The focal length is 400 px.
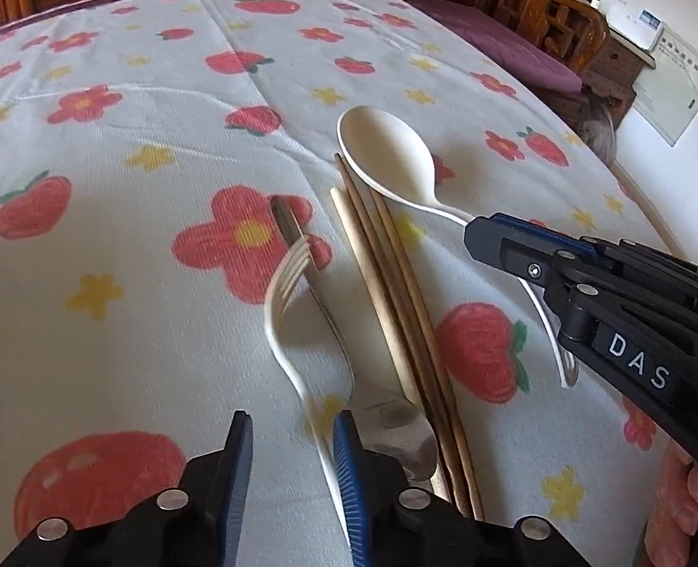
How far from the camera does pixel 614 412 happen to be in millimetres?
174

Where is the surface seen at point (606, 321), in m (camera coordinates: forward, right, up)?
(0.095, 0.072, -0.008)

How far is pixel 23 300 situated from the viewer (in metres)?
0.135

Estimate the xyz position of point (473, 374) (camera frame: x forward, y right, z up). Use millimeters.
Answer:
(166, 55, -38)

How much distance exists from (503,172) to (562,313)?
174 mm

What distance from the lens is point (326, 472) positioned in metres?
0.129

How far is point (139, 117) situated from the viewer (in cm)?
22.1

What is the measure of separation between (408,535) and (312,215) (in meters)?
0.156

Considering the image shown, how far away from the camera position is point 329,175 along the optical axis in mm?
218

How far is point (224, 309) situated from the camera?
0.514 ft

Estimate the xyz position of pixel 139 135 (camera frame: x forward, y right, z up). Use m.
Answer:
(0.210, -0.123, 0.093)

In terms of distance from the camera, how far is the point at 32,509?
91mm

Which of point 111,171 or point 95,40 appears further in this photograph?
point 95,40

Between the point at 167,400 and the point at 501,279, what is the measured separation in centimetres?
17.0

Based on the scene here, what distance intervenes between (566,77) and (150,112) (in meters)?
1.052

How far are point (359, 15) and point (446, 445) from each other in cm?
49.3

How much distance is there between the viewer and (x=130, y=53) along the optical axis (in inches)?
10.96

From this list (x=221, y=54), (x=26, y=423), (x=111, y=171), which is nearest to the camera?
(x=26, y=423)

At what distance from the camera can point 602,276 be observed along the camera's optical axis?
0.370 feet

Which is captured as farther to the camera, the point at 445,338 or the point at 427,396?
the point at 445,338

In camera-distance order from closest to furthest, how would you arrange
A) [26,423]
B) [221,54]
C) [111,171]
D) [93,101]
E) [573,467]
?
1. [26,423]
2. [573,467]
3. [111,171]
4. [93,101]
5. [221,54]

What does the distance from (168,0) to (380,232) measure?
0.454 metres

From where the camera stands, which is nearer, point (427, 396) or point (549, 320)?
point (427, 396)
